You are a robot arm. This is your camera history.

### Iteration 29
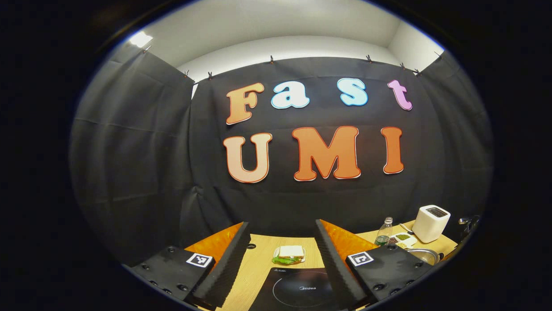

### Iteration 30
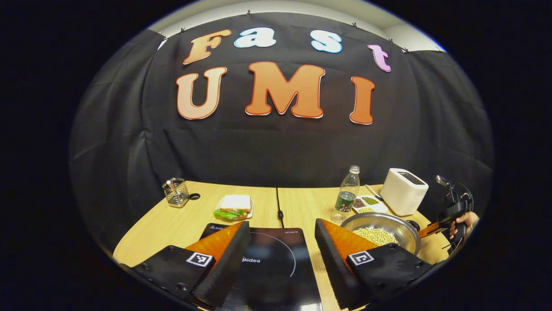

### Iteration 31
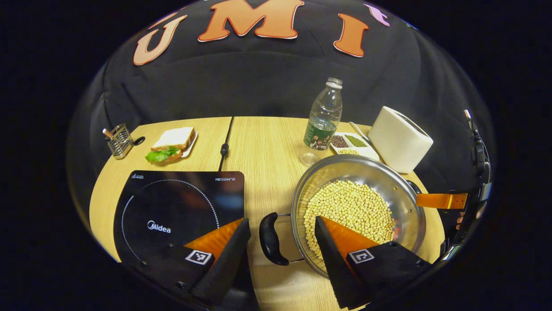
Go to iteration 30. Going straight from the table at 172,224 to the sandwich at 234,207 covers twenty-five centimetres.
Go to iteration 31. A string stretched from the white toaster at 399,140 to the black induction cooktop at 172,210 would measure fifty-six centimetres.
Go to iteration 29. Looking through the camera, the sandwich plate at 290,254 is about forty-six centimetres away.
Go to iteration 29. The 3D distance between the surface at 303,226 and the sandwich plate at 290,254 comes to twenty-five centimetres.
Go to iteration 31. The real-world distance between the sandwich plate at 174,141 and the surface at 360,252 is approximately forty-two centimetres.
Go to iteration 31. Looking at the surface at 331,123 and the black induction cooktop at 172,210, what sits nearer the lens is the black induction cooktop at 172,210.
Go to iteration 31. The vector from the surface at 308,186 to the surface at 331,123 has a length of thirteen centimetres.
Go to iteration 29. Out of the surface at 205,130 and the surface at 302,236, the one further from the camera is the surface at 205,130.
